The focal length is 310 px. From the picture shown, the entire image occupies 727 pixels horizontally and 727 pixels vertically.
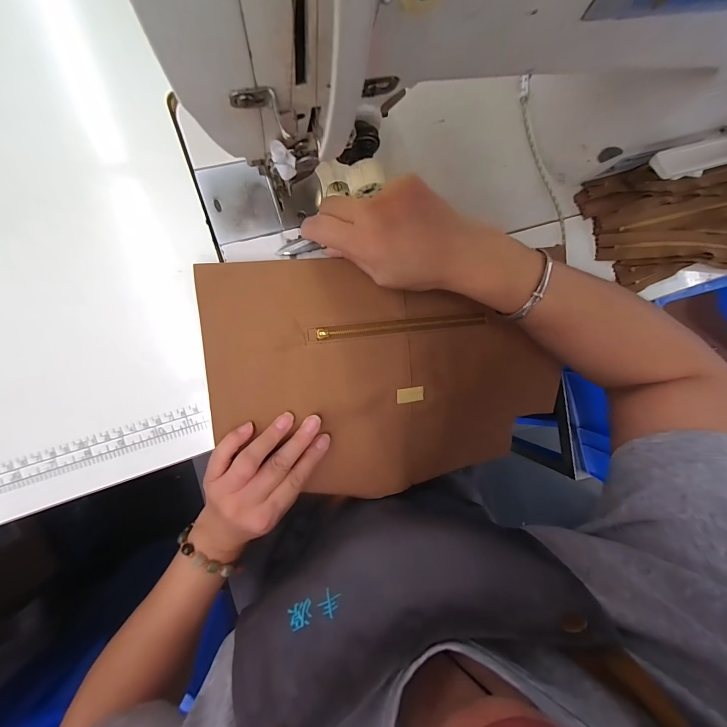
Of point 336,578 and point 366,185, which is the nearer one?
point 366,185

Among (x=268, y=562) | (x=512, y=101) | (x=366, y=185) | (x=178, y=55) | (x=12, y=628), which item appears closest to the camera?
(x=178, y=55)

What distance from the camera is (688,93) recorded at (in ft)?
0.695

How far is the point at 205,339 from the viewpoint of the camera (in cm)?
26.7

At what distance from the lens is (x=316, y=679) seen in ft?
0.647

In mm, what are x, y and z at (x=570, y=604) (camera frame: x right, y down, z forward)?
(124, 145, 189)

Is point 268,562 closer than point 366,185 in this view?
No

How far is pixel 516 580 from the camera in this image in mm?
217

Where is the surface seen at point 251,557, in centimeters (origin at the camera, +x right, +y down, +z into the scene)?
(-13.5, 23.4, 37.8)

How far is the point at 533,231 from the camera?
32.6 cm

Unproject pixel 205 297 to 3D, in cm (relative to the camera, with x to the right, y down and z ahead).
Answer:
(-13.2, -5.5, 26.4)

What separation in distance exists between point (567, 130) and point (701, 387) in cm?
24.6

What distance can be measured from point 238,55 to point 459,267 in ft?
0.597

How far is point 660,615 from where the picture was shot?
6.81 inches

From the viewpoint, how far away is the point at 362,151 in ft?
0.542

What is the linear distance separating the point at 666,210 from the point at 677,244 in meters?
0.038

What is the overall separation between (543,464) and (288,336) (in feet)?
2.185

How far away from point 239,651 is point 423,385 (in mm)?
245

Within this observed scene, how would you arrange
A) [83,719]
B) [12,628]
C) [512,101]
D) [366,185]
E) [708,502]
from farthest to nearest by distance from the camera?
[12,628] > [512,101] > [83,719] > [708,502] > [366,185]

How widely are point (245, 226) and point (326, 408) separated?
0.580 feet

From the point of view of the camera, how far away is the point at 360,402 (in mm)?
295

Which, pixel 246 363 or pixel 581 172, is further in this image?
pixel 581 172

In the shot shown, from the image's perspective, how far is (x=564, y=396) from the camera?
0.640 metres
